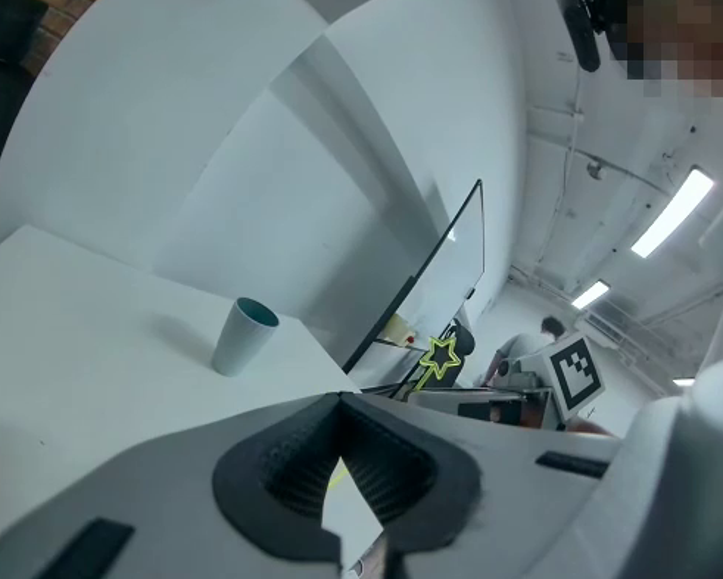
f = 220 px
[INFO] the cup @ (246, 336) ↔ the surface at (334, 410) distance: 25.5 centimeters
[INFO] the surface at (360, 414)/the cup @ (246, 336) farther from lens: the cup @ (246, 336)
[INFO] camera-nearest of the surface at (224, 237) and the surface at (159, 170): the surface at (159, 170)
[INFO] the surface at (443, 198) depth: 110.0 centimeters
